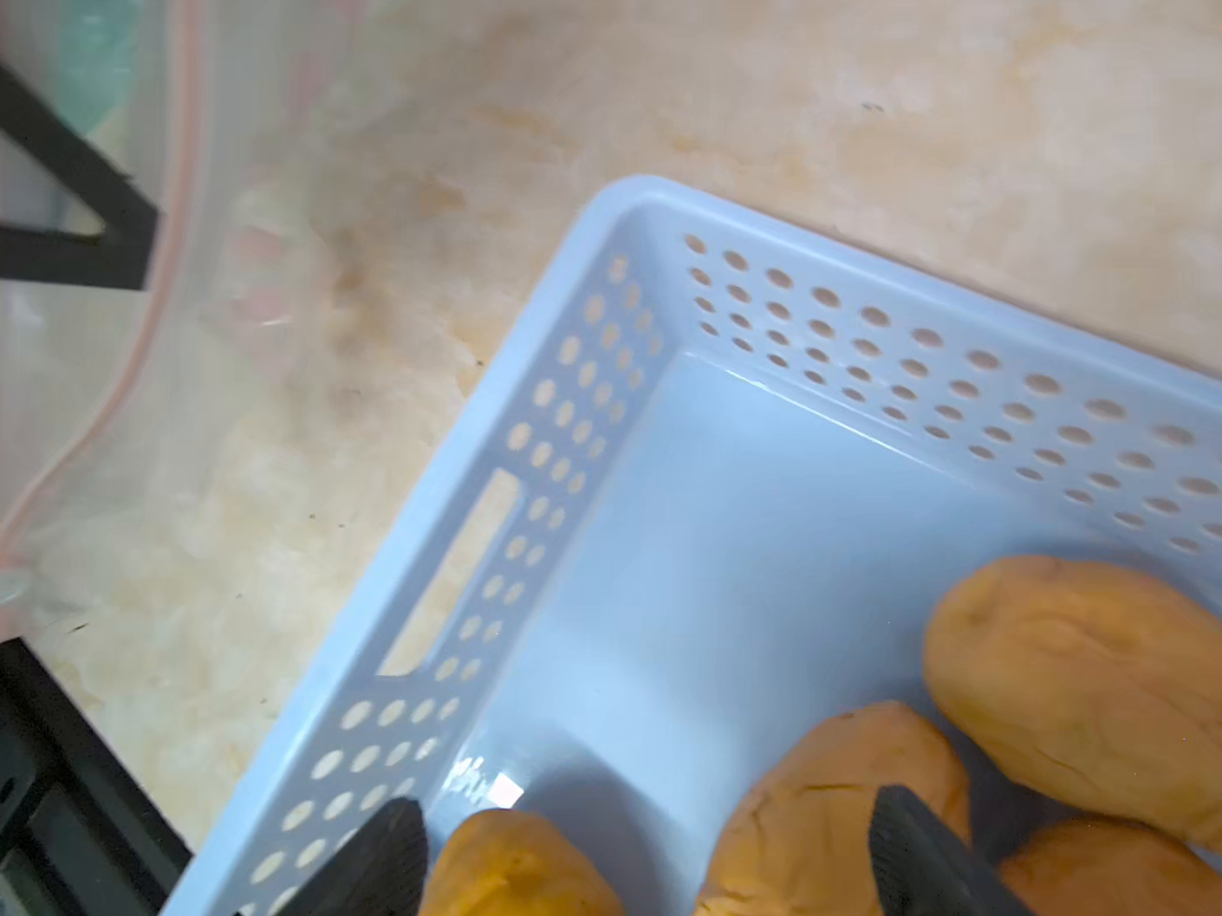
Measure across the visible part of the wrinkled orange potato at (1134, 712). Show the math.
Physical size: about 5.6 cm
Edge pixels: (1101, 812), (1175, 590)
Apparent size = sqrt((1175 - 1101)^2 + (812 - 590)^2) = 234 px
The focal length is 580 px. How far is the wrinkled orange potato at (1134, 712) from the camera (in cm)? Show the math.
Depth = focal length * physical size / apparent size = 580 * 5.6 / 234 = 13.9 cm
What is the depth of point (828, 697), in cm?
20.1
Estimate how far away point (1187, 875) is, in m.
0.14
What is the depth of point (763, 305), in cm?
18.7
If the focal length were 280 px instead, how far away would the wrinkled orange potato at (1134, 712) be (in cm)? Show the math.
Depth = focal length * physical size / apparent size = 280 * 5.6 / 234 = 6.7 cm
